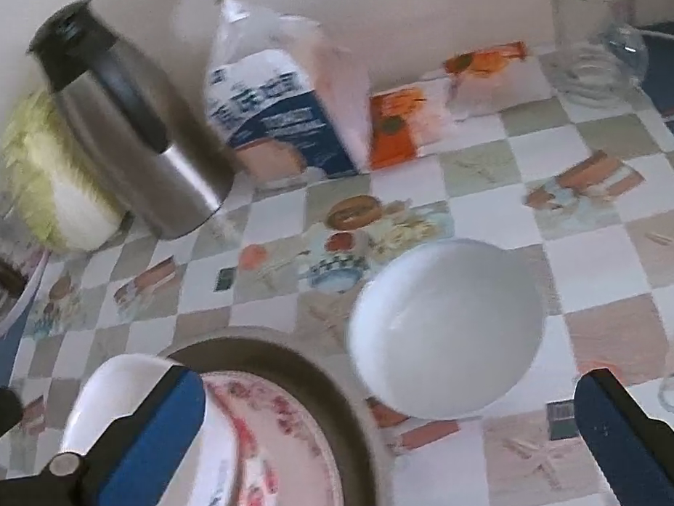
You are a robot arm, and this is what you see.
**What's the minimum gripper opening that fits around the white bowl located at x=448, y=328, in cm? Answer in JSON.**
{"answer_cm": 11.5}

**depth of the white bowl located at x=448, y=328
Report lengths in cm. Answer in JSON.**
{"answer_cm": 27.9}

